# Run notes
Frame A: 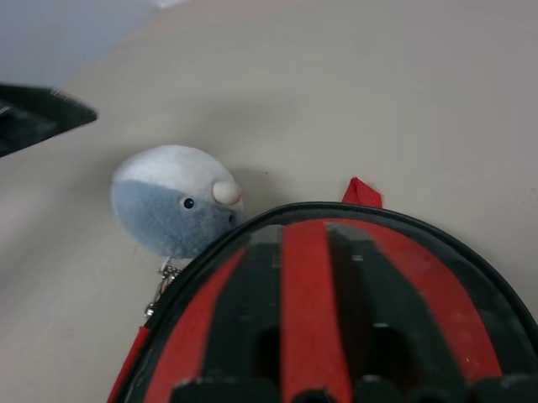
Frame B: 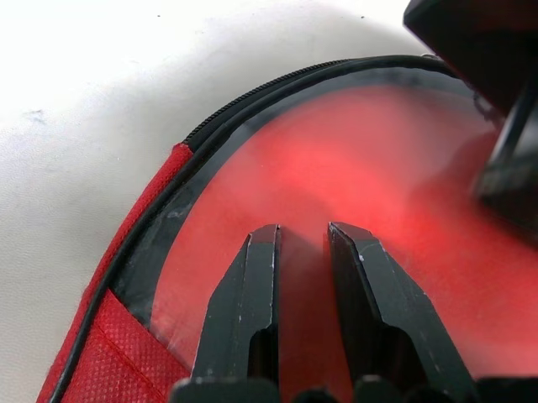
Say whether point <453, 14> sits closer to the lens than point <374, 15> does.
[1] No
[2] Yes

[2]

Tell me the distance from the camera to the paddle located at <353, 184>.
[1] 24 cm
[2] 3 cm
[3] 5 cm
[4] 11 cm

[4]

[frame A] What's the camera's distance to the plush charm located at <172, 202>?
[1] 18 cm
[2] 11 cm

[1]

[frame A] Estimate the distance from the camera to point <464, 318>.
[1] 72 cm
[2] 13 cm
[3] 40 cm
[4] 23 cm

[2]

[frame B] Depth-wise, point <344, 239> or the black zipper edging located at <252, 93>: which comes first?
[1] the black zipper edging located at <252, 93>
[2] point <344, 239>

[2]

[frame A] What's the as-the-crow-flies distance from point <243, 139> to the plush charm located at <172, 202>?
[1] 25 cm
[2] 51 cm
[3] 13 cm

[3]

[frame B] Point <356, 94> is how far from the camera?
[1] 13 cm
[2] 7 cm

[1]

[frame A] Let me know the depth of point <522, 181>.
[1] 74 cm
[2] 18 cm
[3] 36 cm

[2]

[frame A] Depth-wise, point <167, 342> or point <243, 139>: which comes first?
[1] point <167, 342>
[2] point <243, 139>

[1]

